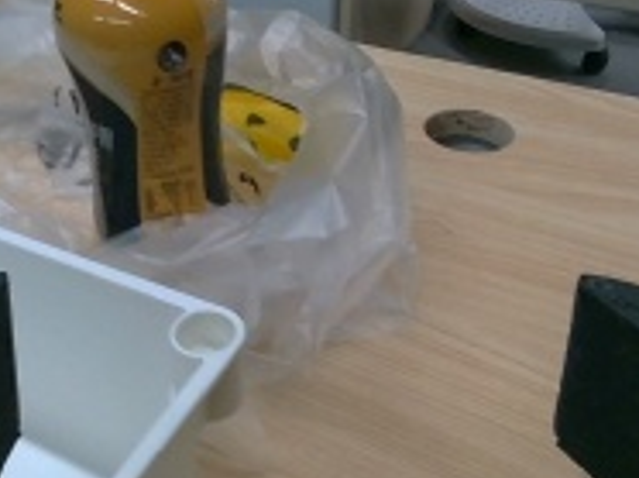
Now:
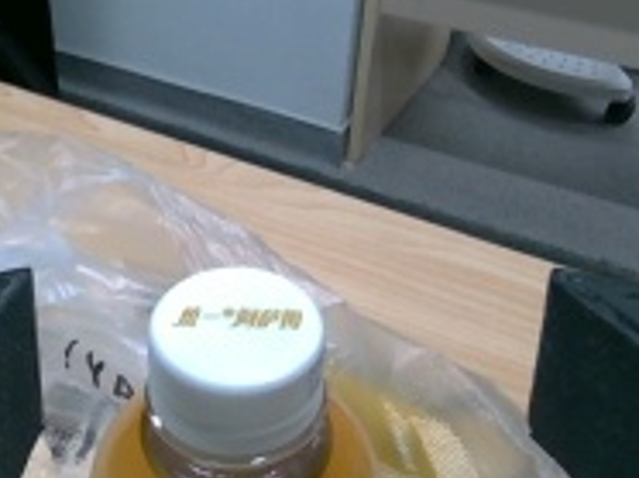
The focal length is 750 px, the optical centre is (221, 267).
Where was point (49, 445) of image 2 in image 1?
[44, 162]
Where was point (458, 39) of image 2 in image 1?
[440, 6]
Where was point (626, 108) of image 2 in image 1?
[601, 57]
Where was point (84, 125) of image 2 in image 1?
out of view
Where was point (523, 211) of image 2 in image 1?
hidden
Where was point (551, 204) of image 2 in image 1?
hidden
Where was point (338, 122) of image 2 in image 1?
hidden
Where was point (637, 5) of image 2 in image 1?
out of view
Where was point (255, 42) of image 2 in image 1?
[245, 6]
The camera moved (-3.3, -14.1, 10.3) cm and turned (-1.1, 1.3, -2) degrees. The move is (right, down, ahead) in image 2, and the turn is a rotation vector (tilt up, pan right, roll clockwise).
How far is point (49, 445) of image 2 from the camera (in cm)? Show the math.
In image 1: (44, 162)
Lens distortion: small
Corrected for the turn = (44, 162) rotated by (1.1, -1.3, 2) degrees = (29, 140)
Disparity in y = 140 - 445 = -305 px
Pixels from centre = 140 - 267 = -127 px
Depth = (focal length × move down - pixels from centre × move ahead) / disparity = (750 × (-14.1) - (-127) × 10.3) / (-305) = (-10575 - (-1308.1)) / (-305) = -9266.9 / (-305) = 30.4 cm
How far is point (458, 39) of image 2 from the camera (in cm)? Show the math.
In image 1: (440, 6)
Lens distortion: small
Corrected for the turn = (440, 6) rotated by (1.1, -1.3, 2) degrees = (432, -1)
Disparity in y = -1 - 39 = -40 px
Pixels from centre = -1 - 267 = -268 px
Depth = (focal length × move down - pixels from centre × move ahead) / disparity = (750 × (-14.1) - (-268) × 10.3) / (-40) = (-10575 - (-2760.4)) / (-40) = -7814.6 / (-40) = 195.4 cm
